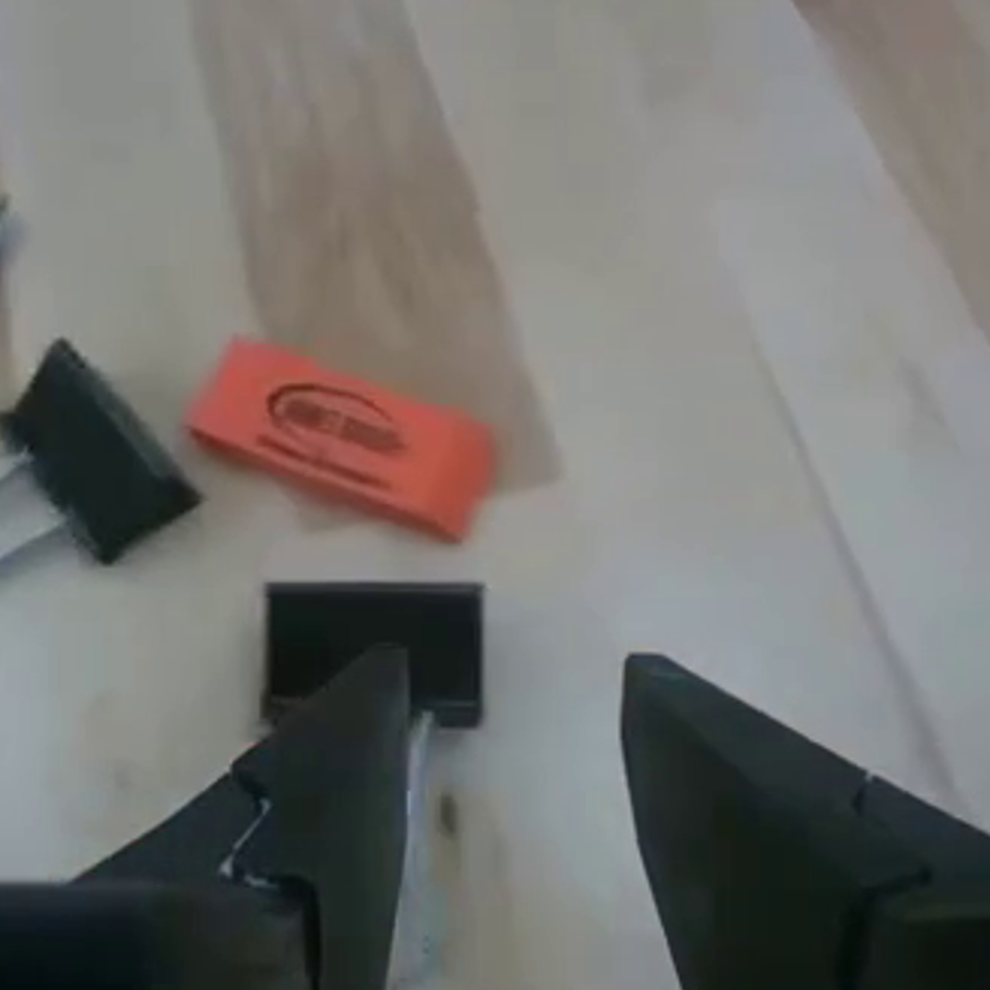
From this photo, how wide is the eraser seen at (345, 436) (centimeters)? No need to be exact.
2 centimeters
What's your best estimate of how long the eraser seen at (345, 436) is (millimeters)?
51 millimeters.
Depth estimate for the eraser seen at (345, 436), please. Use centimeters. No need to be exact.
I'd estimate 16 centimeters.
